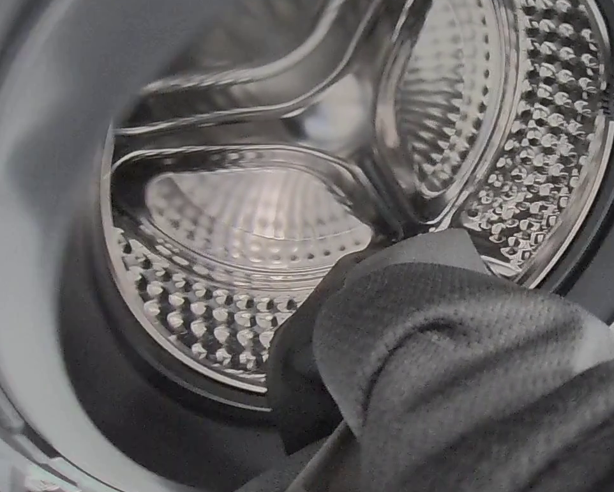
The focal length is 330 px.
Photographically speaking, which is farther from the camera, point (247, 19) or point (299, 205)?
point (299, 205)

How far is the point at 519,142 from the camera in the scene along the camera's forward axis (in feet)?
1.181

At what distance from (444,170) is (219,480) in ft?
1.385

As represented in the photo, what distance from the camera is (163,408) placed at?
0.143 metres

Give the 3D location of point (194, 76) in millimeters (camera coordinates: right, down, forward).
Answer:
(-113, -152, 292)

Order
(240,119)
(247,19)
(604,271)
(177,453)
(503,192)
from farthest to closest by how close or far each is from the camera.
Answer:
(503,192), (240,119), (247,19), (604,271), (177,453)

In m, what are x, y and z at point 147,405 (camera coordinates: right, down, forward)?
(-0.068, 0.064, 0.130)

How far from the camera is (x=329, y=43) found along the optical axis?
27.9 cm

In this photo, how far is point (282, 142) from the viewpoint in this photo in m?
0.341

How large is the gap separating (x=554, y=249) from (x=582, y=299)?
50 millimetres

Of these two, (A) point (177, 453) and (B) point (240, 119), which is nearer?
(A) point (177, 453)

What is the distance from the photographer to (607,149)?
0.506ft

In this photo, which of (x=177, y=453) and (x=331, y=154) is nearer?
(x=177, y=453)

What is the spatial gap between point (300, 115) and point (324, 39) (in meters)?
0.078

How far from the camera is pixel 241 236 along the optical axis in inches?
15.88

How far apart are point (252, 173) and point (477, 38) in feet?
1.027

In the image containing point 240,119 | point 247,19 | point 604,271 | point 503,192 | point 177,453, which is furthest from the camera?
point 503,192

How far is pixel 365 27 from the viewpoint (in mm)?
274

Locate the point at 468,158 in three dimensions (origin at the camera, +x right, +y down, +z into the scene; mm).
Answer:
(221, -122, 412)

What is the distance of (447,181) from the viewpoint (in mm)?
432

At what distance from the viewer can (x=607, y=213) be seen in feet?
0.553

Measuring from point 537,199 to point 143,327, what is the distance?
16.44 inches

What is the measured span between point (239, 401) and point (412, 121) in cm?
33.1
